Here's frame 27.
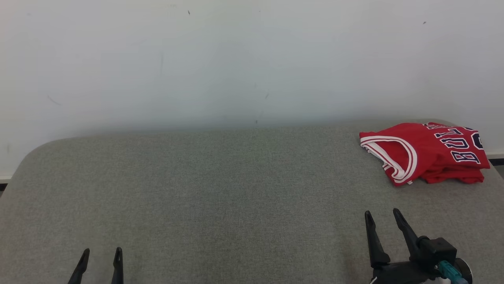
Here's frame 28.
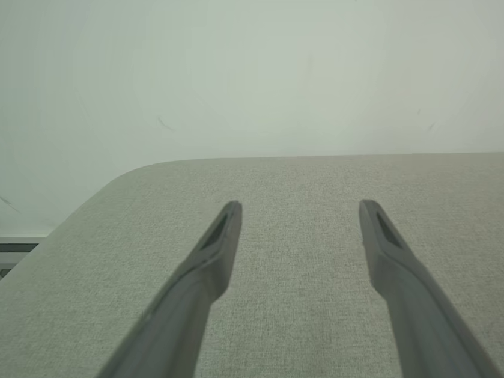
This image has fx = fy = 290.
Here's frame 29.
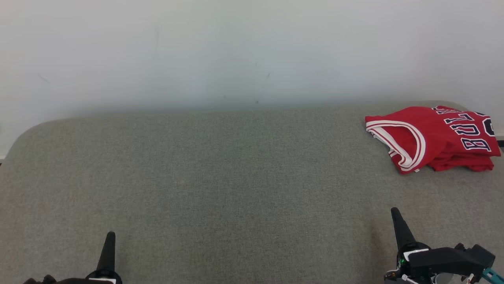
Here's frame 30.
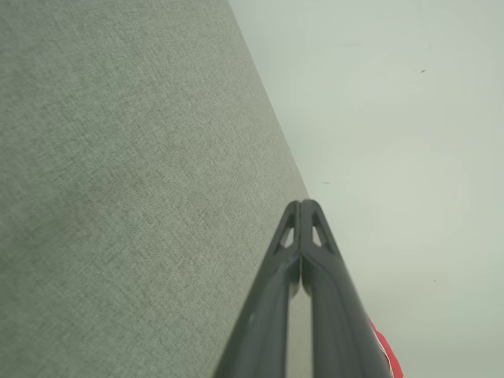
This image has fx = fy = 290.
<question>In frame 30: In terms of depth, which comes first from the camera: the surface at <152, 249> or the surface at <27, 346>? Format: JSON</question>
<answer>{"answer": "surface at <27, 346>"}</answer>
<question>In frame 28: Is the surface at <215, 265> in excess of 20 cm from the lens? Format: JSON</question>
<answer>{"answer": false}</answer>
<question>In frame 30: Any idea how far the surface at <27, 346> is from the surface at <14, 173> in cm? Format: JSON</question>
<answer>{"answer_cm": 7.3}</answer>
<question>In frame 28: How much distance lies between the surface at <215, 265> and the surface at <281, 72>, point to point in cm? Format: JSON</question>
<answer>{"answer_cm": 58.9}</answer>
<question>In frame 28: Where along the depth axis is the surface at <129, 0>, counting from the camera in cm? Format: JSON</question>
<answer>{"answer_cm": 58.8}</answer>
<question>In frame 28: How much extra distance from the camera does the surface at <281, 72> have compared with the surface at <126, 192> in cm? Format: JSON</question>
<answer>{"answer_cm": 15.1}</answer>
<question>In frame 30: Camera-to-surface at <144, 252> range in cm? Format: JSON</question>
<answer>{"answer_cm": 18.7}</answer>
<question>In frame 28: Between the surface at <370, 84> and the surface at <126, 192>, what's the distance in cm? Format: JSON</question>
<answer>{"answer_cm": 50.5}</answer>
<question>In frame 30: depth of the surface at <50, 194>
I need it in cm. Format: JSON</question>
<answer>{"answer_cm": 14.9}</answer>
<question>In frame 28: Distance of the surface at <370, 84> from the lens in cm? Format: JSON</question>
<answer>{"answer_cm": 59.1}</answer>
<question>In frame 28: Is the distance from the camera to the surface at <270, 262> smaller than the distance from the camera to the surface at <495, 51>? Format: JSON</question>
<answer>{"answer": true}</answer>
